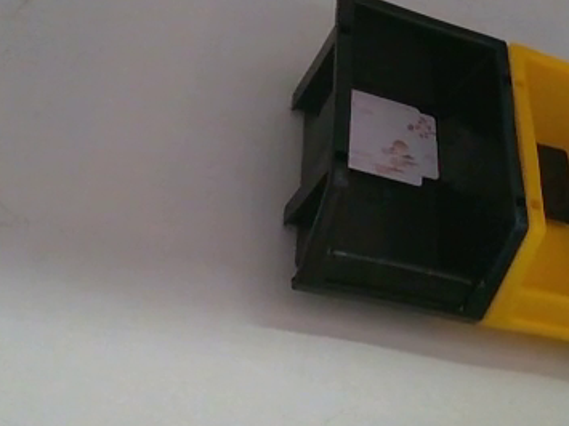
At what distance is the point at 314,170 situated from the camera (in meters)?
0.36

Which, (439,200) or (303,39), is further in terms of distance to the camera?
(303,39)

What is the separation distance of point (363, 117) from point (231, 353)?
0.19 metres

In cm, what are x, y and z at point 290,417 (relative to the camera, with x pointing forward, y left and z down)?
(34.1, -0.4, 11.3)

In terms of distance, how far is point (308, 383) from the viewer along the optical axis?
1.160 feet

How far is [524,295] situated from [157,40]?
28.3cm

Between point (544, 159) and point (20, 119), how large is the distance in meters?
0.37

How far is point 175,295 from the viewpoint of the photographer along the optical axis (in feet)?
1.15

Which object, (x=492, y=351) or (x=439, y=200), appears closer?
(x=492, y=351)

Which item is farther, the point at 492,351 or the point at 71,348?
the point at 492,351

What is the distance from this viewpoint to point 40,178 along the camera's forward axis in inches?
13.93

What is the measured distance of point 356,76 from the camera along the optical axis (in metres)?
0.44

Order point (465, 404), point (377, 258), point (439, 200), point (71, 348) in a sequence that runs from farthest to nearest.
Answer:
point (439, 200) → point (465, 404) → point (377, 258) → point (71, 348)

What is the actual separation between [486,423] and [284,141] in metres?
0.22

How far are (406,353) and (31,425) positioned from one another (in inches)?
8.60

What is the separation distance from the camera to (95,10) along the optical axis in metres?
0.42

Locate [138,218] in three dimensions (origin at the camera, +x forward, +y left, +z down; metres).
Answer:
(0.364, 0.085, 0.003)

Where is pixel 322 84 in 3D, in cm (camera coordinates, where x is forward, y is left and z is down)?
(40.5, -2.4, -8.0)

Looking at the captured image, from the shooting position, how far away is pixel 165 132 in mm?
396

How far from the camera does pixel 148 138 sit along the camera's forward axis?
1.280 ft

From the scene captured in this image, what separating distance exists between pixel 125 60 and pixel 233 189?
0.11 meters

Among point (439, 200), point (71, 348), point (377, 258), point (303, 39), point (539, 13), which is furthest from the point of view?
point (539, 13)

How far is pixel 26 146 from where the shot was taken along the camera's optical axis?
36.0 centimetres
